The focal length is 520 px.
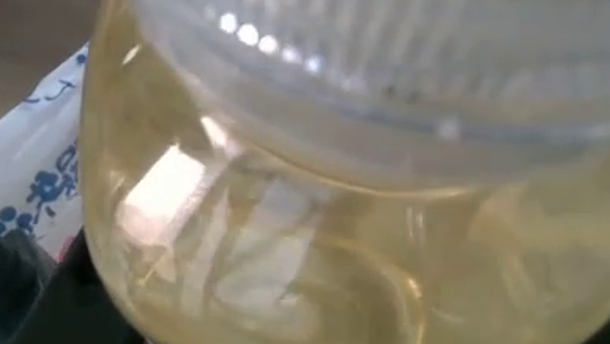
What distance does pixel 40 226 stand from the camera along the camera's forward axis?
0.974 ft

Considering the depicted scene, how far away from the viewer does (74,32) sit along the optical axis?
0.56 meters

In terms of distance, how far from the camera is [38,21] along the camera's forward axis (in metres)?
0.58

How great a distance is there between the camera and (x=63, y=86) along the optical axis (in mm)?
288

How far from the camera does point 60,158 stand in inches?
11.43

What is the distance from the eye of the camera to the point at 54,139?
0.927 ft

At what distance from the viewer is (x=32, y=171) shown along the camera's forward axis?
270 mm

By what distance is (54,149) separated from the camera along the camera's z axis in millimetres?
283

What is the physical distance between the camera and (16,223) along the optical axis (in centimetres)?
27.4
